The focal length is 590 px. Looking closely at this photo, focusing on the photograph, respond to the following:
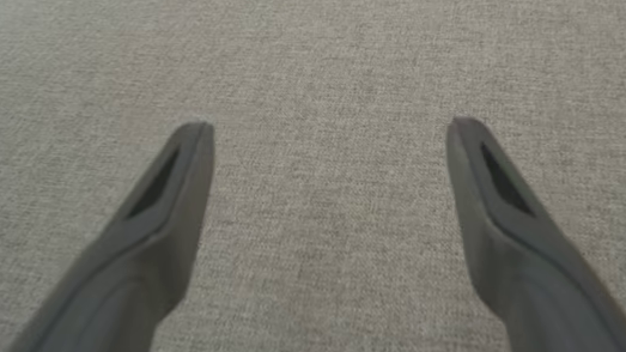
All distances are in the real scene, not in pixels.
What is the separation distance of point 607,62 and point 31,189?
0.194 metres

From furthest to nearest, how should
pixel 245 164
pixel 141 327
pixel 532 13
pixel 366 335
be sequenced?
pixel 532 13, pixel 245 164, pixel 366 335, pixel 141 327

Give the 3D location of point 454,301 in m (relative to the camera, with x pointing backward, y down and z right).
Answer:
(-0.145, 0.029, 0.034)

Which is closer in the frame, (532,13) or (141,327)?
(141,327)

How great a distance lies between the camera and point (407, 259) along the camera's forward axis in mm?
154

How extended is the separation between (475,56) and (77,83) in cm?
15.6

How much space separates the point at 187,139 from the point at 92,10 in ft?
0.698

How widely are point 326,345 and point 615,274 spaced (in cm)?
7.0

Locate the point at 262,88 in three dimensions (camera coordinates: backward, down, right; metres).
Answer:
(-0.210, -0.032, -0.018)

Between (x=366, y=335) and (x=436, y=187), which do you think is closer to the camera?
(x=366, y=335)

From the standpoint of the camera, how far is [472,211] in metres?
0.089

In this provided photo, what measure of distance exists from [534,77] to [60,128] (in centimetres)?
16.8

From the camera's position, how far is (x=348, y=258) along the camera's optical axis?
0.158 metres

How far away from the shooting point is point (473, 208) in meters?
0.089

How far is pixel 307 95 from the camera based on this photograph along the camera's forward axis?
20.2cm

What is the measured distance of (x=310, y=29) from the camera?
0.756 ft

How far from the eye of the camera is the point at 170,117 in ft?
0.685

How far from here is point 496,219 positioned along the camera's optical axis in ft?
0.277

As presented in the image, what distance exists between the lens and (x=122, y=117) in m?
0.215

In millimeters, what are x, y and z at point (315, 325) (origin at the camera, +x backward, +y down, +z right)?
(-150, 35, 1)

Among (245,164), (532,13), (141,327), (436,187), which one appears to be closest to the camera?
(141,327)

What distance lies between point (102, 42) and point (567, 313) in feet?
0.759

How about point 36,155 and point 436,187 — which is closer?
point 436,187
